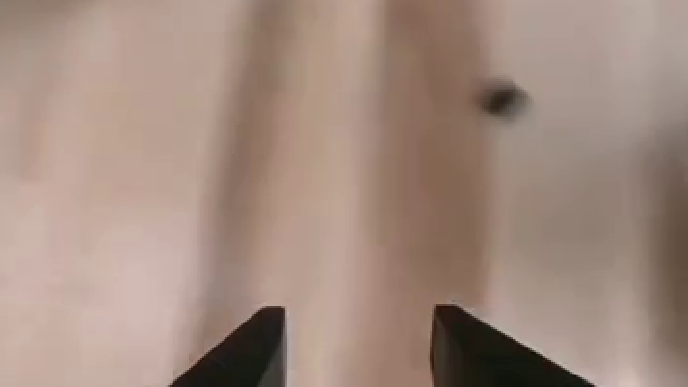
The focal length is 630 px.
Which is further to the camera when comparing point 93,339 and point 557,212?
point 557,212

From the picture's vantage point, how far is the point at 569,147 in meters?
0.21

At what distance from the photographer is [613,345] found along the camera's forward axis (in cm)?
19.6

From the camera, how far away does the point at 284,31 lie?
0.664ft

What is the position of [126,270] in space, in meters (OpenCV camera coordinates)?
(-0.060, 0.021, 0.168)

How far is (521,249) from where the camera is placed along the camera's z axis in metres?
0.20

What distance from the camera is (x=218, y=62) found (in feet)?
0.64

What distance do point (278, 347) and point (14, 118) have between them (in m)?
0.13

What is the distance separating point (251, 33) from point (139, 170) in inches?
2.26

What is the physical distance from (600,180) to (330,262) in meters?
0.10

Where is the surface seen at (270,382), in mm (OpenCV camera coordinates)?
(-10, 25, 80)

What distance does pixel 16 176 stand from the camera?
0.552ft

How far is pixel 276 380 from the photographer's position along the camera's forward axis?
85 mm

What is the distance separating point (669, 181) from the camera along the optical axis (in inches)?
8.68

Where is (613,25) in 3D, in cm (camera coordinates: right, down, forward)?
(9.8, -6.1, 23.6)

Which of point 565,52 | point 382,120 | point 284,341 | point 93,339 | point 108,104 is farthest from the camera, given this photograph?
point 565,52

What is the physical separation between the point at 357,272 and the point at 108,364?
7.4 cm

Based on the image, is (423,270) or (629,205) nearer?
(423,270)

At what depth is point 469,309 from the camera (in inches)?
7.43

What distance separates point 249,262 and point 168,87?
59 millimetres

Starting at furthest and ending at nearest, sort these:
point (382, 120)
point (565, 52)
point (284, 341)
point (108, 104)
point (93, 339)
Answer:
1. point (565, 52)
2. point (382, 120)
3. point (108, 104)
4. point (93, 339)
5. point (284, 341)

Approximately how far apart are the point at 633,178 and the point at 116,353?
6.87 inches

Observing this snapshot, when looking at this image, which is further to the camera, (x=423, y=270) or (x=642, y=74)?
(x=642, y=74)
